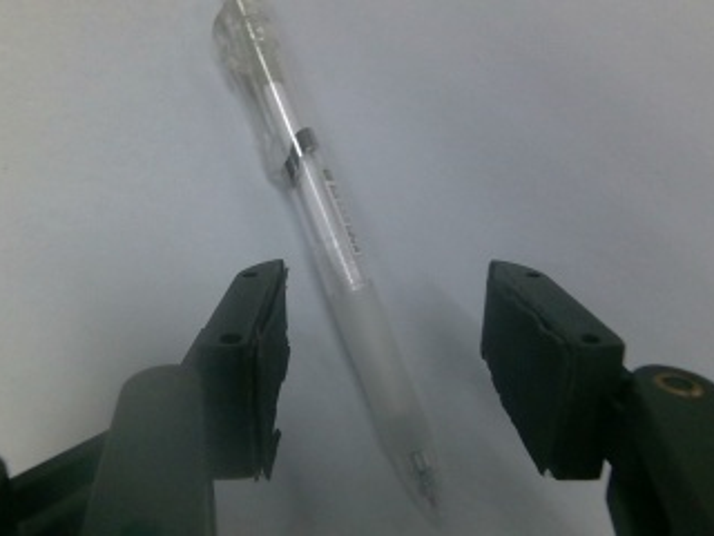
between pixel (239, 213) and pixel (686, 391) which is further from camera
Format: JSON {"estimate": "pixel (239, 213)"}
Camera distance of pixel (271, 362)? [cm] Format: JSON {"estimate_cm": 7.8}
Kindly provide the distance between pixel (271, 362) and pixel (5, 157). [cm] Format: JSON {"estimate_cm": 9.9}
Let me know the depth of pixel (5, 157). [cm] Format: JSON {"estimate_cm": 12.3}
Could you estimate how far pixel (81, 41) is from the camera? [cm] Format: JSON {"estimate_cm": 13.1}
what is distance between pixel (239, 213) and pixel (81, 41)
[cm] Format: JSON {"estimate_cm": 6.7}
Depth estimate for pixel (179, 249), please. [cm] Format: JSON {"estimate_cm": 12.2}
